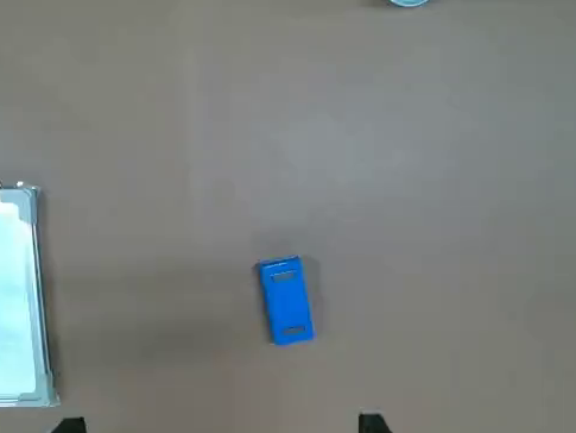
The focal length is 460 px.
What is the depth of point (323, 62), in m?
0.586
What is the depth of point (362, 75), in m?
0.587
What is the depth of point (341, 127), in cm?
59.5
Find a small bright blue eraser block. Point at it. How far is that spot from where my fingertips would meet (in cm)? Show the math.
Where the fingertips would meet: at (226, 418), depth: about 15.6 cm
Small bright blue eraser block: at (283, 281), depth: about 58.6 cm
Forward = object depth - fingertip depth = 58.6 - 15.6 = 43.0 cm
Right of the fingertips: about 4.8 cm
Down from the fingertips: about -2.3 cm
Total distance = sqrt(forward^2 + right^2 + down^2) = sqrt(43.0^2 + 4.8^2 + (-2.3)^2) = 43.3 cm
